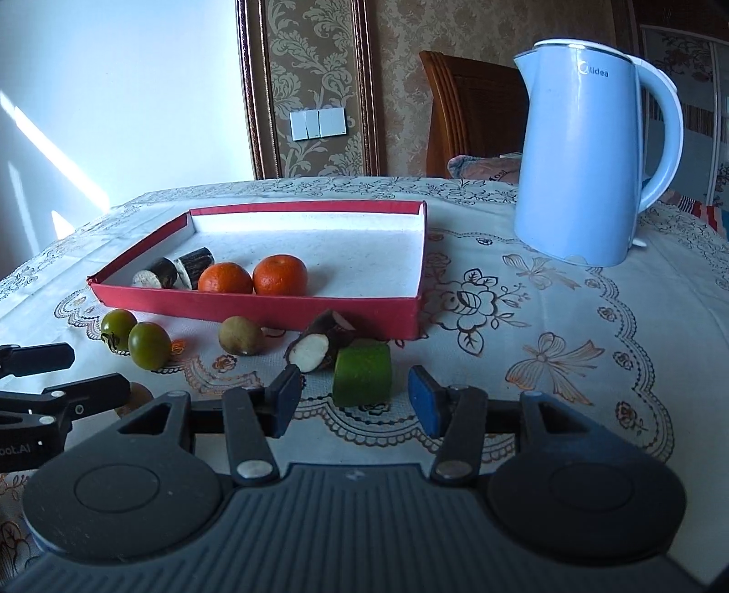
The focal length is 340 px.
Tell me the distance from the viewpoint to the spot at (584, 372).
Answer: 17.0 centimetres.
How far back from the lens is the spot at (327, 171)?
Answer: 102.2 centimetres.
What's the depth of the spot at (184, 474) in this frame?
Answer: 5.0 centimetres.
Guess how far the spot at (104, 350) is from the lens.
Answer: 22.7 centimetres.
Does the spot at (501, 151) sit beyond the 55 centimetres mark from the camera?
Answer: Yes.
